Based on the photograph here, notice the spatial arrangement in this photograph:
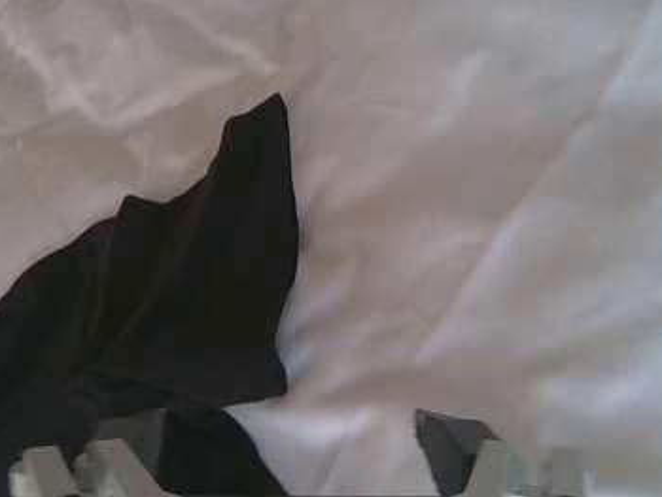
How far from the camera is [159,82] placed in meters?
0.539

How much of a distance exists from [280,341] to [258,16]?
25.9 centimetres

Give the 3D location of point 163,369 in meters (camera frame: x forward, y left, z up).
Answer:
(0.361, 0.083, -0.060)

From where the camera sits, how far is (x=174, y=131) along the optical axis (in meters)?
0.498

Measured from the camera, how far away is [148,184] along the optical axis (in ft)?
1.598

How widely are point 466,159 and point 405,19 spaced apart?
10.2 cm

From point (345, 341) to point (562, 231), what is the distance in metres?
0.097

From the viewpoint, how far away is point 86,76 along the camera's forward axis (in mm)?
626

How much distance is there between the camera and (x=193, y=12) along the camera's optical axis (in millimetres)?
553

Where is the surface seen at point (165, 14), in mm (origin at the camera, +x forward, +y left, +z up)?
(578, 131, 186)

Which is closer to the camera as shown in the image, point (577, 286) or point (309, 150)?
point (577, 286)

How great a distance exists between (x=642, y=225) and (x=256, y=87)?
0.897 ft

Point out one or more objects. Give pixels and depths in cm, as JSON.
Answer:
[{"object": "sleeve", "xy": [210, 278], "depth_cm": 37.8}]

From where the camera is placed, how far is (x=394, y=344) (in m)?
0.291

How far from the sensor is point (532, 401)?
0.809 feet

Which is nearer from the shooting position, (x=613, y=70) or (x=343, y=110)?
(x=613, y=70)

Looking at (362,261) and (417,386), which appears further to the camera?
(362,261)

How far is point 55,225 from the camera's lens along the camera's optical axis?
0.537 metres
